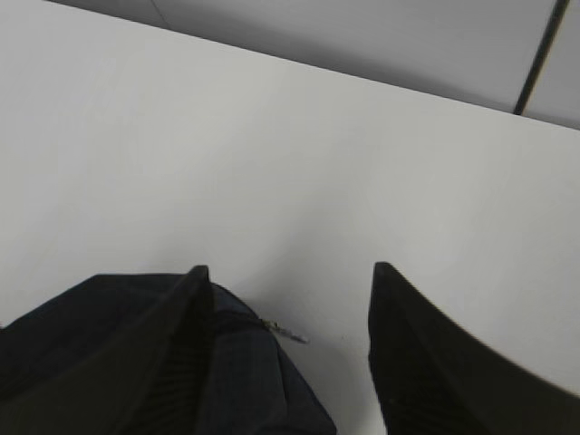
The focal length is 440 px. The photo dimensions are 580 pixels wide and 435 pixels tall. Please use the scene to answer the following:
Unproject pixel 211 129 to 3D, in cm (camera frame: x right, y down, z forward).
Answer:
(-7.3, -6.5, 40.3)

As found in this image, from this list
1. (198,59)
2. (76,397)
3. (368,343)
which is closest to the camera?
(76,397)

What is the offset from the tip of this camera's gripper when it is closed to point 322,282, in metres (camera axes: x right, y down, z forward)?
(0.023, 0.034, 0.205)

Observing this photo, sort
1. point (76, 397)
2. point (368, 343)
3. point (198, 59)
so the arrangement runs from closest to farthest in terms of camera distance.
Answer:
point (76, 397) → point (368, 343) → point (198, 59)

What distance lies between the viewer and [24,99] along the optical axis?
1.542 ft

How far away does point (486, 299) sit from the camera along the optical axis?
29.8 centimetres

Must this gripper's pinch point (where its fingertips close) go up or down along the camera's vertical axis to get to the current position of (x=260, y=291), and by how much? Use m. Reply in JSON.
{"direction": "down", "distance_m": 0.042}

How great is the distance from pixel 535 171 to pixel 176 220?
28.1 cm

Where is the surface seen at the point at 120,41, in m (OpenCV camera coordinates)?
(-0.180, -0.168, 0.471)

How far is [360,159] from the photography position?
359 millimetres

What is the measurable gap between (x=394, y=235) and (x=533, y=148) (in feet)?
0.401

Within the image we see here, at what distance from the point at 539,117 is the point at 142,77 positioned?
36.3cm

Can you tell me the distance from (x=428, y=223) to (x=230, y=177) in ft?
0.543

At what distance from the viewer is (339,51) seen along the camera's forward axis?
429 millimetres

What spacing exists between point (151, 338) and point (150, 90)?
39.6 centimetres

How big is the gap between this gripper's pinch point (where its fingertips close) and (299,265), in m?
0.216

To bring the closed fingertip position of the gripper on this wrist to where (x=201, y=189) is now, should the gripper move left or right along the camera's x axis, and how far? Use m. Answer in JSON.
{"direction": "left", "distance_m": 0.076}

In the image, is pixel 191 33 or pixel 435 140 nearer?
pixel 435 140

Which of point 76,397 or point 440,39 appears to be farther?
point 440,39

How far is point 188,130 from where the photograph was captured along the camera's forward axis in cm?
40.8

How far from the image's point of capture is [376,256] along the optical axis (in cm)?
32.5

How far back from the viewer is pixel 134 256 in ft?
1.218

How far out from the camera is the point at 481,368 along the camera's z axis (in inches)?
2.85

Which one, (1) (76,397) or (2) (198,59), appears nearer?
(1) (76,397)

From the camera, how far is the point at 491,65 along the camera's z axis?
34.7 centimetres

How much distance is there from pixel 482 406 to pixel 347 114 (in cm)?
33.4

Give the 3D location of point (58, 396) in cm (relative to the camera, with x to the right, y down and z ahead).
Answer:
(-3.3, 2.8, 6.4)
